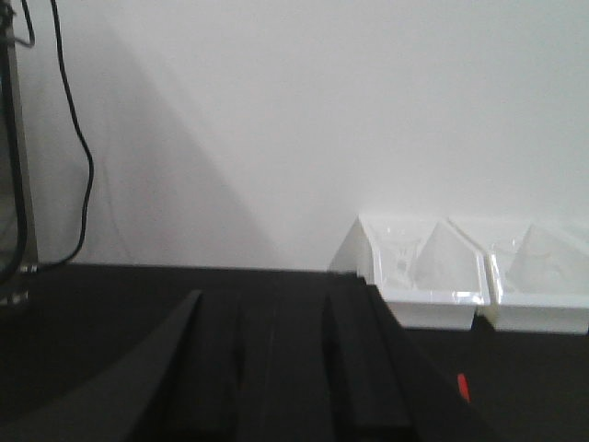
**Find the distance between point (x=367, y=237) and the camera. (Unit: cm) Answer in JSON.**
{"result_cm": 71.5}

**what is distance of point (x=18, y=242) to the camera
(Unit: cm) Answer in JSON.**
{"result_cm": 68.9}

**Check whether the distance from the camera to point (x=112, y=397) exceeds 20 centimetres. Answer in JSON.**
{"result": false}

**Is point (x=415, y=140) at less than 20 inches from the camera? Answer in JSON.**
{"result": false}

